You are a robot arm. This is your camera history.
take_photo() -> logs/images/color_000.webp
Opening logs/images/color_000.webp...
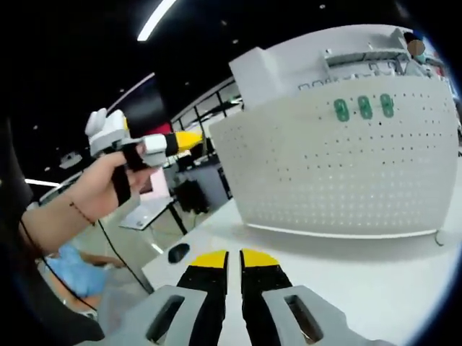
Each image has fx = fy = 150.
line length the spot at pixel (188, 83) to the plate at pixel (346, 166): 3.69 m
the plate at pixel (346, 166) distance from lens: 0.25 m
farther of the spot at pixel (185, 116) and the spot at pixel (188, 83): the spot at pixel (185, 116)
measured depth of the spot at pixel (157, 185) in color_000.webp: 0.79 m
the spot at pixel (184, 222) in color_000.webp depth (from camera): 2.47 m
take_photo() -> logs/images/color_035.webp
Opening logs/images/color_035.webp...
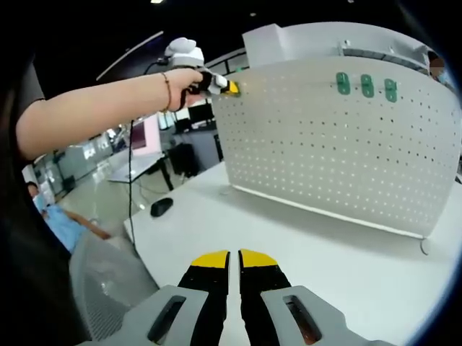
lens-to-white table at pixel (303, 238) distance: 0.30 m
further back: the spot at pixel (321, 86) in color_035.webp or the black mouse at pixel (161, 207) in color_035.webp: the black mouse at pixel (161, 207) in color_035.webp
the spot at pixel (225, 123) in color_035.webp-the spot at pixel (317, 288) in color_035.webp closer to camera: the spot at pixel (317, 288) in color_035.webp
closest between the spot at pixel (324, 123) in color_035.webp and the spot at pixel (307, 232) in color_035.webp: the spot at pixel (324, 123) in color_035.webp
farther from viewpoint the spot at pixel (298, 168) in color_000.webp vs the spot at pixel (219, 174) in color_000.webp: the spot at pixel (219, 174) in color_000.webp
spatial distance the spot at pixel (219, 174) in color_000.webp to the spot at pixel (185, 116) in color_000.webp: 3.66 m
